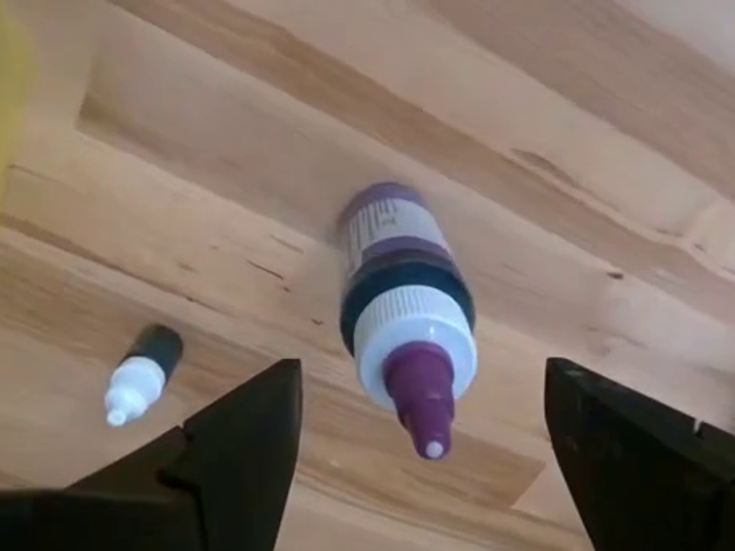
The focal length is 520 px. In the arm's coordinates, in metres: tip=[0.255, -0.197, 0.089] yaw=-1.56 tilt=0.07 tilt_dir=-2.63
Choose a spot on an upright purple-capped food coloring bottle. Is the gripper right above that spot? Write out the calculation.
Upright purple-capped food coloring bottle: pixel (402, 305)
Going straight down, the gripper lands at: (428, 379)
Offset right in the picture: about -0.006 m
Offset up in the picture: about 0.014 m
Picture right, in the arm's axes = (cos(yaw), sin(yaw)) = (cos(-1.56), sin(-1.56)) = (0.011, -1.000)
Picture up, in the arm's axes = (-sin(yaw), cos(yaw)) = (1.000, 0.011)
Move = offset right * picture right + offset up * picture up = -0.006 * (0.011, -1.000) + 0.014 * (1.000, 0.011) = (0.014, 0.006) m
New position = tip + move = (0.255, -0.197) + (0.014, 0.006) = (0.269, -0.191) m
Distance to move = sqrt(0.014^2 + 0.006^2) = 0.015 m
Lined up (within 0.02 m)? 0.015 < 0.02, so yes
